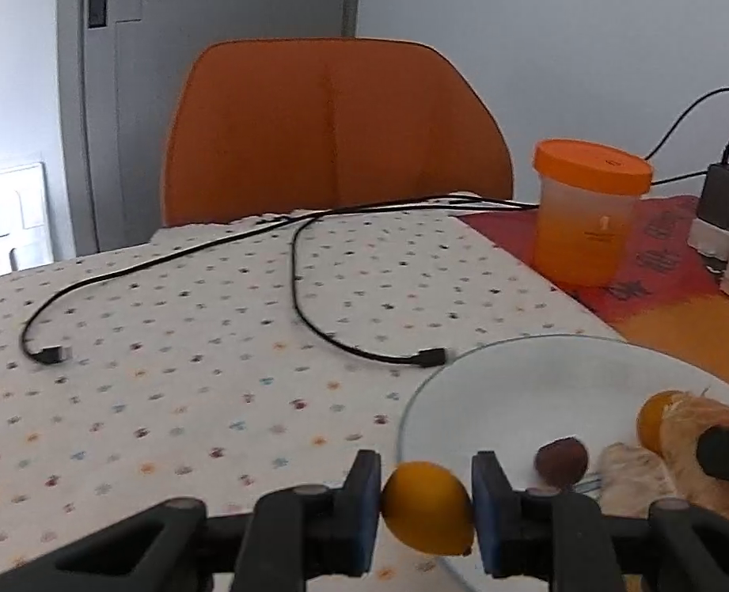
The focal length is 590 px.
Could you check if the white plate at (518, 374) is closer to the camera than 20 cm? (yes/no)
no
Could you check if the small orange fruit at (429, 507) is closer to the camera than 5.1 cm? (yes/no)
no
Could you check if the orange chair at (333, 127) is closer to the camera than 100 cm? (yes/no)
yes
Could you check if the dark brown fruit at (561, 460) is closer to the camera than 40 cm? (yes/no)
yes
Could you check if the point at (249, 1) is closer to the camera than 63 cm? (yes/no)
no
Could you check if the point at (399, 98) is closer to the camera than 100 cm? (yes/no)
yes
